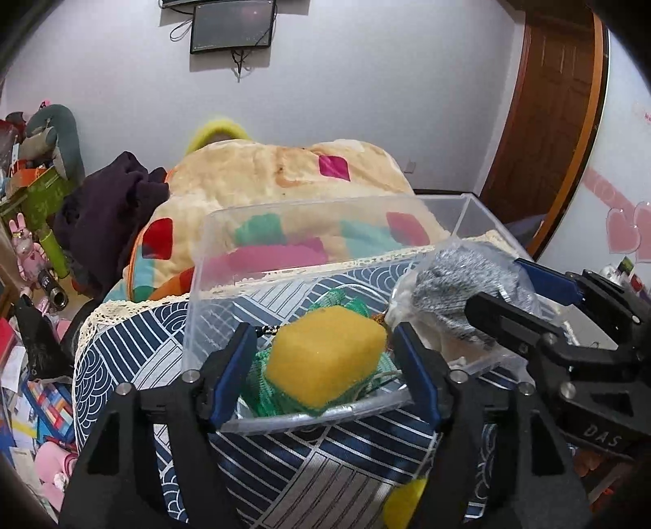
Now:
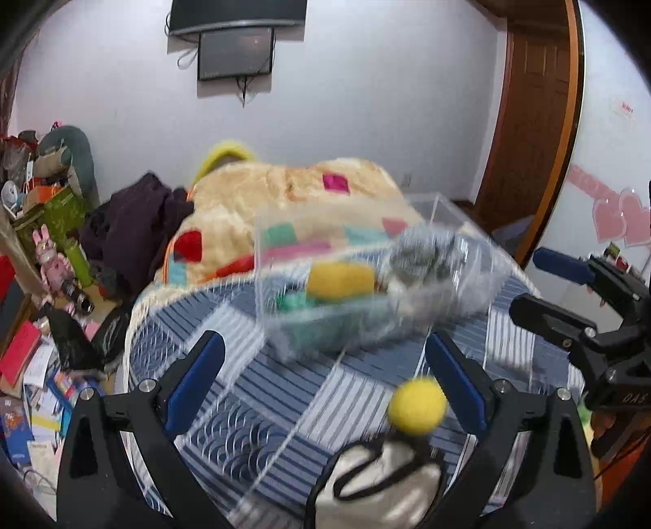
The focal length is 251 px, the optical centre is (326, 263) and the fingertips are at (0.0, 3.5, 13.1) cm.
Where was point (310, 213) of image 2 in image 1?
[301, 203]
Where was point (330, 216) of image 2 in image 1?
[325, 207]
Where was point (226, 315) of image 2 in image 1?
[176, 351]
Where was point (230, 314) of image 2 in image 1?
[180, 350]
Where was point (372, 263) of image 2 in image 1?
[377, 290]
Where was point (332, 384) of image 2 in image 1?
[311, 471]
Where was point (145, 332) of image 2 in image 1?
[89, 361]
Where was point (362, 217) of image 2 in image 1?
[363, 210]
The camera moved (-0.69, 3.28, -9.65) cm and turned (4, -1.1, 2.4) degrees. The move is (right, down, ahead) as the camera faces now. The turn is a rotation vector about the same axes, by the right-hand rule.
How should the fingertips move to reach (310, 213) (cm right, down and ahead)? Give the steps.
In image 1: (301, 203)
Lens distortion: small
With the camera's turn undone = (301, 203) rotated by (-4, 1.1, -2.4) degrees = (304, 222)
Disparity in y = 222 - 213 = 9 px, too small to triangulate
Estimated depth ≈ 30.5 cm
Right of the camera = (x - centre x) × depth / focal length = (310 - 326) × 30.5 / 251 = -1.9 cm
Down from the camera = (y - centre y) × depth / focal length = (213 - 263) × 30.5 / 251 = -6.1 cm
From the fingertips = (right, down, depth) - fingertips = (-1.9, -6.1, 30.5) - (0.0, 3.5, 13.1) = (-1.9, -9.6, 17.4) cm
Would closing now pinch that exact spot? no
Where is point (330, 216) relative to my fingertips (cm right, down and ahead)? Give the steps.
In image 1: (325, 207)
Lens distortion: small
With the camera's turn undone = (325, 207) rotated by (-4, 1.1, -2.4) degrees = (328, 225)
Disparity in y = 225 - 216 = 9 px, too small to triangulate
Estimated depth ≈ 31.3 cm
Right of the camera = (x - centre x) × depth / focal length = (330 - 326) × 31.3 / 251 = 0.5 cm
Down from the camera = (y - centre y) × depth / focal length = (216 - 263) × 31.3 / 251 = -5.9 cm
From the fingertips = (right, down, depth) - fingertips = (0.5, -5.9, 31.3) - (0.0, 3.5, 13.1) = (0.5, -9.4, 18.2) cm
Would closing now pinch that exact spot? no
